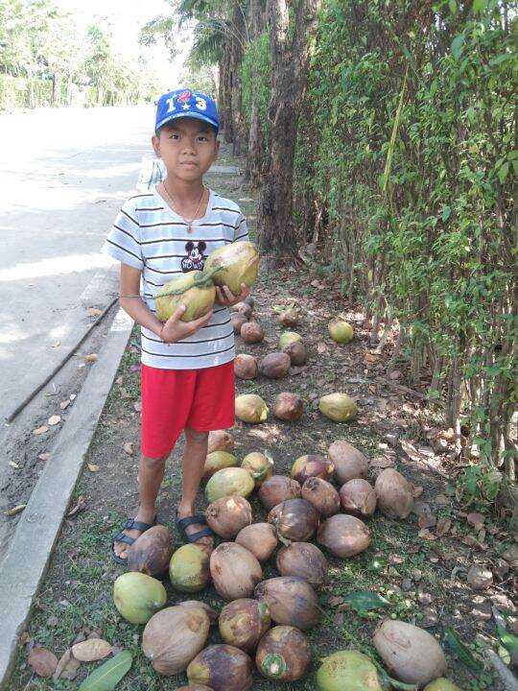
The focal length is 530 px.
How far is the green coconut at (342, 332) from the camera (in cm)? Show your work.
Edges: (328, 332), (354, 332)
True size ~ 23.1 cm
Size in pixels = 354 - 328 = 26 px
Depth = focal length * true size / size in pixels = 530 * 23.1 / 26 = 470.9 cm
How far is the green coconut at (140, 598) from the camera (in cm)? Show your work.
Edges: (113, 598), (167, 598)
True size ~ 22.2 cm
Size in pixels = 167 - 113 = 54 px
Depth = focal length * true size / size in pixels = 530 * 22.2 / 54 = 217.9 cm
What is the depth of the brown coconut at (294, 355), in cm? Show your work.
Edges: (281, 349), (307, 349)
True size ~ 21.0 cm
Size in pixels = 307 - 281 = 26 px
Depth = focal length * true size / size in pixels = 530 * 21.0 / 26 = 428.1 cm
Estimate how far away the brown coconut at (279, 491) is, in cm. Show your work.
Edges: (259, 500), (298, 482)
True size ~ 22.0 cm
Size in pixels = sqrt((298 - 259)**2 + (500 - 482)**2) = 43 px
Depth = focal length * true size / size in pixels = 530 * 22.0 / 43 = 271.2 cm
